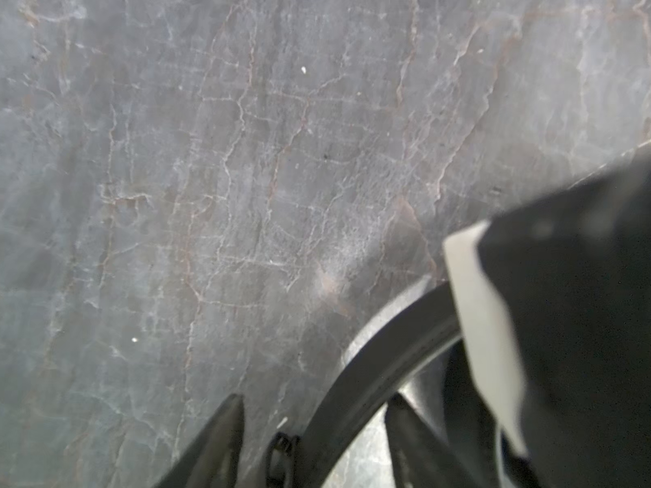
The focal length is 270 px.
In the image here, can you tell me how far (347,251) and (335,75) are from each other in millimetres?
79

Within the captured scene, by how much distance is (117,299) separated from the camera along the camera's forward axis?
0.115 m

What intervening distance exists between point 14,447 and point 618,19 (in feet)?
1.111

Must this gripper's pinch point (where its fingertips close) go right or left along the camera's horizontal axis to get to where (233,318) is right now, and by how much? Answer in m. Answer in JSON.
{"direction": "left", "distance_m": 0.037}

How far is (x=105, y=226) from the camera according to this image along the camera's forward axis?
117 mm

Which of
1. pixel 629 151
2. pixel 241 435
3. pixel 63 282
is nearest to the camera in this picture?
pixel 241 435

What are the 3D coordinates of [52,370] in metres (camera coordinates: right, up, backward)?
(-0.116, -0.050, -0.110)

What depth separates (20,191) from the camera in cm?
11.5

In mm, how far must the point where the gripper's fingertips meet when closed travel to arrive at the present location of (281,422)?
34

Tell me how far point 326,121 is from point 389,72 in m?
0.039

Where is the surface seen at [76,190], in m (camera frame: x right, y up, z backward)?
(-0.111, 0.023, -0.117)

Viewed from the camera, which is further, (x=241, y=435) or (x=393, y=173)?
(x=393, y=173)

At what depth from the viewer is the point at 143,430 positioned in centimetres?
11.1

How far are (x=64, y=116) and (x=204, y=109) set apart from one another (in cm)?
6.3

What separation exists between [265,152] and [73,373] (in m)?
0.122

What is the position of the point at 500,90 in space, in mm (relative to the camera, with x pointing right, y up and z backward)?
(86, 71, -139)

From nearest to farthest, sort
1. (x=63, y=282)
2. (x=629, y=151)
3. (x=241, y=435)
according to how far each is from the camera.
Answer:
1. (x=241, y=435)
2. (x=63, y=282)
3. (x=629, y=151)

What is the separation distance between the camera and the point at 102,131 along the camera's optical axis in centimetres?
12.0

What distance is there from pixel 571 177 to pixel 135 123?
0.209m

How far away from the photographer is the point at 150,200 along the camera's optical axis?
0.119 meters

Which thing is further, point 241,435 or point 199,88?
point 199,88

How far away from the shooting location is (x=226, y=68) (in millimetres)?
128

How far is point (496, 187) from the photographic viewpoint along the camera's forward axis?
0.441ft

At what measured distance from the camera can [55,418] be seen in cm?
10.9

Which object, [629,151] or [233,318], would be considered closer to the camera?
[233,318]

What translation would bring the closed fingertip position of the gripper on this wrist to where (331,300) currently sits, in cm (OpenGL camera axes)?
(0.6, 2.7, -2.8)

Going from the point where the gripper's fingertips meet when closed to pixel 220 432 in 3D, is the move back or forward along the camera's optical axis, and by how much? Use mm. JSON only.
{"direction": "back", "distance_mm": 23}
